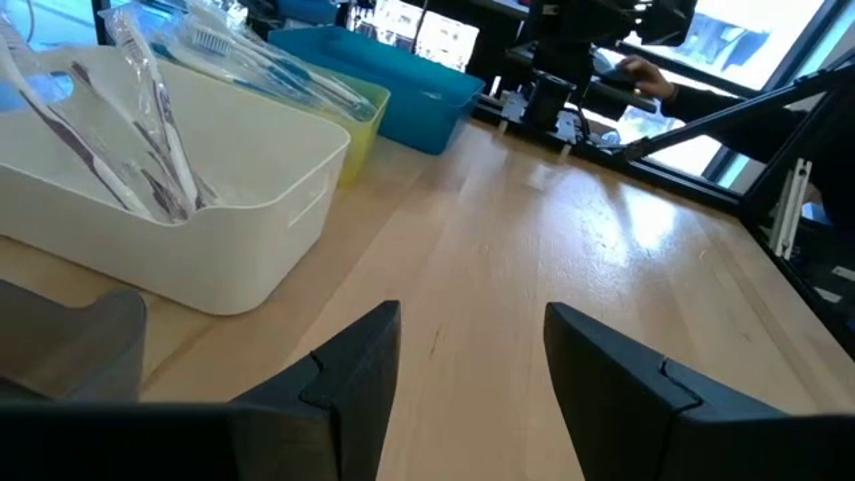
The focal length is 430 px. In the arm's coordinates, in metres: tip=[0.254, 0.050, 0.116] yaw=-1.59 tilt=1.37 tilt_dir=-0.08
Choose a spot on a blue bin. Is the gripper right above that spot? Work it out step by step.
Blue bin: at (437, 120)
Going straight down, the gripper lands: below the image
Gap right in the image: about 0.017 m
Gap up in the image: about 0.422 m
Image right, in the arm's axes = (cos(yaw), sin(yaw)) = (cos(-1.59), sin(-1.59)) = (-0.019, -1.000)
Image up, in the arm's axes = (-sin(yaw), cos(yaw)) = (1.000, -0.019)
Move = gap right * image right + gap up * image up = 0.017 * (-0.019, -1.000) + 0.422 * (1.000, -0.019) = (0.422, -0.025) m
New position = tip + move = (0.254, 0.050) + (0.422, -0.025) = (0.676, 0.025) m
Distance to move = sqrt(0.422^2 + (-0.025)^2) = 0.423 m
Lined up (within 0.02 m)? 0.423 >= 0.02, so no
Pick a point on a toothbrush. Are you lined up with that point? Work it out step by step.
Toothbrush: at (116, 191)
Going straight down, the gripper lands: below the image
Gap right in the image: about -0.175 m
Gap up in the image: about 0.143 m
Image right, in the arm's axes = (cos(yaw), sin(yaw)) = (cos(-1.59), sin(-1.59)) = (-0.019, -1.000)
Image up, in the arm's axes = (-sin(yaw), cos(yaw)) = (1.000, -0.019)
Move = gap right * image right + gap up * image up = -0.175 * (-0.019, -1.000) + 0.143 * (1.000, -0.019) = (0.146, 0.172) m
New position = tip + move = (0.254, 0.050) + (0.146, 0.172) = (0.400, 0.222) m
Distance to move = sqrt(0.146^2 + 0.172^2) = 0.226 m
Lined up (within 0.02 m)? 0.226 >= 0.02, so no
